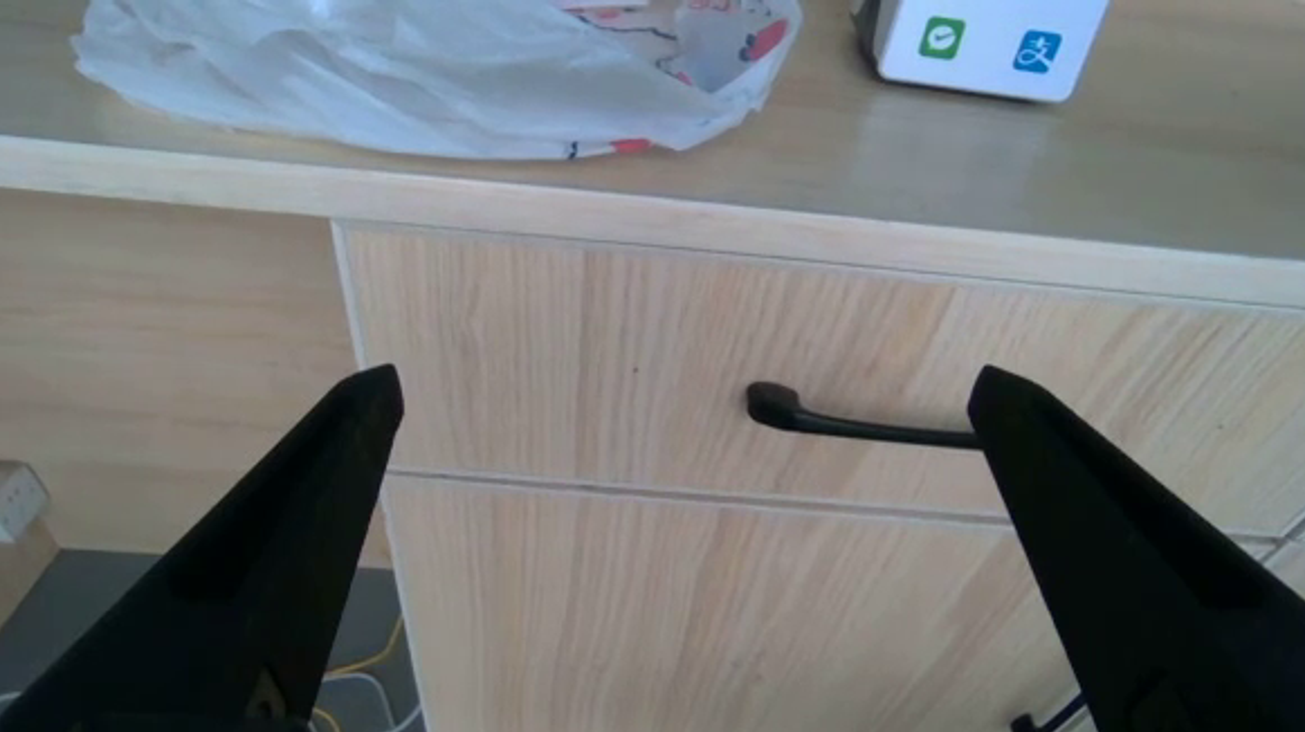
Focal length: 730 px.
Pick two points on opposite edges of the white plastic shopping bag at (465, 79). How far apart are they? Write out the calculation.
Actual size ≈ 24.8 cm
Opposite edges: (90, 79), (773, 79)
Apparent size = 773 − 90 = 683 px
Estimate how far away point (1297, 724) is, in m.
0.064
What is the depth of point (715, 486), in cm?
37.6
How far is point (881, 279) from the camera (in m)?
0.279
